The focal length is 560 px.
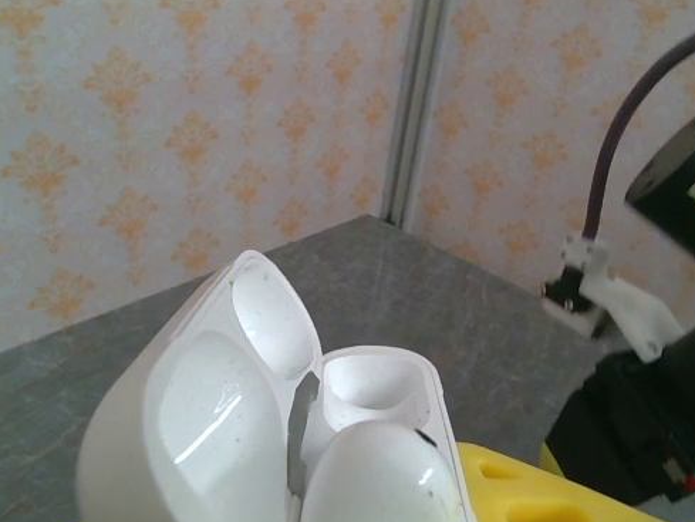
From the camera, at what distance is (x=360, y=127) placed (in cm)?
74.8

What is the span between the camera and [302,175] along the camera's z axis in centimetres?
70.1

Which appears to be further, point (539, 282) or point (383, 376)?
point (539, 282)

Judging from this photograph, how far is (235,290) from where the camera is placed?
0.081m

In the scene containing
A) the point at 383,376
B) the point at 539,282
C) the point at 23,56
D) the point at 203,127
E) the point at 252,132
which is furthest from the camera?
the point at 539,282

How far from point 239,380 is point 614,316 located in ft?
0.870

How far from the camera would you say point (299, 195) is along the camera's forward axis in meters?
0.712

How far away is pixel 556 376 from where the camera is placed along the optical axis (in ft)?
1.824

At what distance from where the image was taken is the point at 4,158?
0.438 meters

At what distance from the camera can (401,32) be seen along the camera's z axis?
28.61 inches

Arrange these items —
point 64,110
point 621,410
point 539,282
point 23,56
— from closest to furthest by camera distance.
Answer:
point 621,410 → point 23,56 → point 64,110 → point 539,282

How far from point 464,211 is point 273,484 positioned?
765 millimetres

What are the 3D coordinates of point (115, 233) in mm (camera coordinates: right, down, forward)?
(-219, -26, 538)

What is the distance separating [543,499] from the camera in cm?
6.7

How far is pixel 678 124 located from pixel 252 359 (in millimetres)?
651

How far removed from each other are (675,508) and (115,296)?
535 mm

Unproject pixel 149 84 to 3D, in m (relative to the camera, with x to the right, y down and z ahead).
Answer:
(-0.175, -0.156, 0.502)

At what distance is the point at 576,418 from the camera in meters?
0.280

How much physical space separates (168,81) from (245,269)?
48.2cm

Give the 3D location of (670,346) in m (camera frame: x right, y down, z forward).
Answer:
(0.159, 0.042, 0.267)

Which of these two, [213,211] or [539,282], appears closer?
[213,211]

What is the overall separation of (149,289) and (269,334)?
54.8cm
